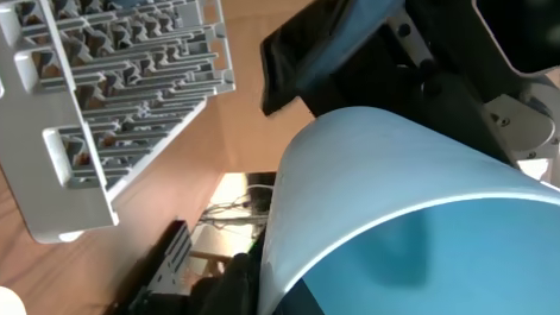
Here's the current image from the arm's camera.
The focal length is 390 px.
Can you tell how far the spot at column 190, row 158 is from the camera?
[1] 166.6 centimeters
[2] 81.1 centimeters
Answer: 2
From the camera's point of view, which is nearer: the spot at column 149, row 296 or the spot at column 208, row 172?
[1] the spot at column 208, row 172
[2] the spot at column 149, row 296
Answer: 2
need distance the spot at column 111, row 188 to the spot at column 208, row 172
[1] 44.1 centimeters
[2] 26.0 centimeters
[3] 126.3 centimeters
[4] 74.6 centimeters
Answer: 1
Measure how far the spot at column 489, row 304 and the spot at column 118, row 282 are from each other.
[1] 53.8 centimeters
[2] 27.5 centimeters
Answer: 1
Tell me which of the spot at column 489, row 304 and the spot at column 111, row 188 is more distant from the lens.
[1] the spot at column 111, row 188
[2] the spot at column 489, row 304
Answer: 1
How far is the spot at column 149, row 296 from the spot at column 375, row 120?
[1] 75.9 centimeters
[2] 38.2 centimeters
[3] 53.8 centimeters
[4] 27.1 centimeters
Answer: 3
